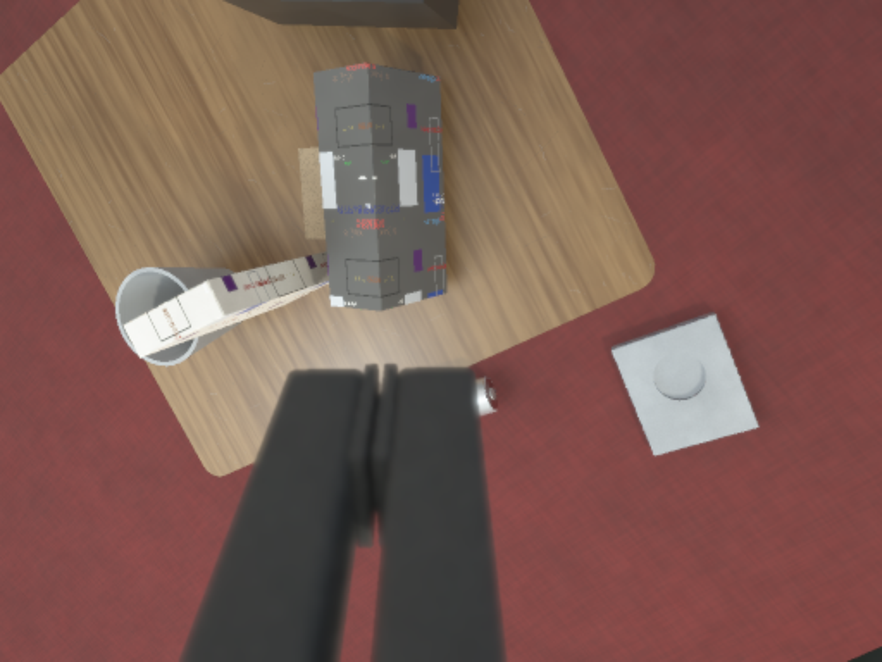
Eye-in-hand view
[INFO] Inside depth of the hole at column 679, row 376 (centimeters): 0.4 cm
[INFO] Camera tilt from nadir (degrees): 22 degrees
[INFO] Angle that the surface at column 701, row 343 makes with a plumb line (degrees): 90 degrees
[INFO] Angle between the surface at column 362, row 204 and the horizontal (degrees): 19 degrees
